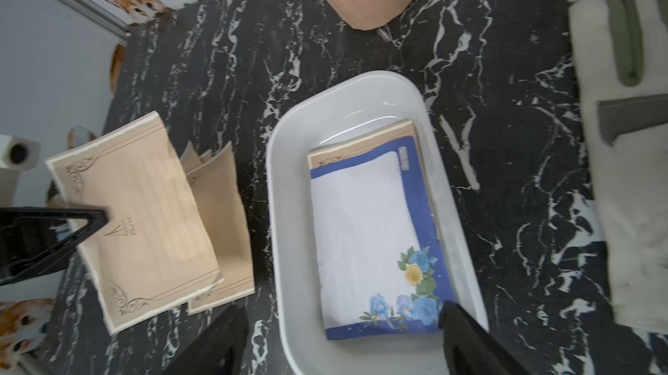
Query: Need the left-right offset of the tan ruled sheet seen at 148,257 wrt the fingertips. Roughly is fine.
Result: 21 cm left.
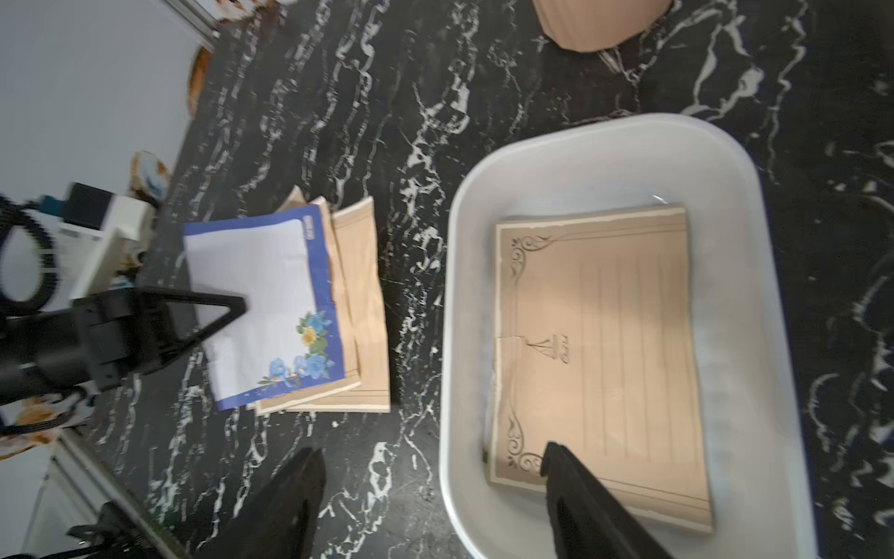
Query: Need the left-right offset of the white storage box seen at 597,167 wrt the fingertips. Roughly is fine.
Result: 11 cm right.
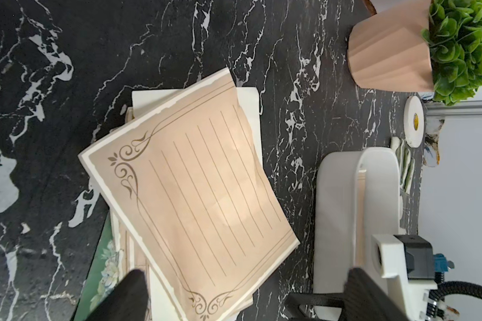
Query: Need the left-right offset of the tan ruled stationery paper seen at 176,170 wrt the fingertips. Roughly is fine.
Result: 6 cm left.
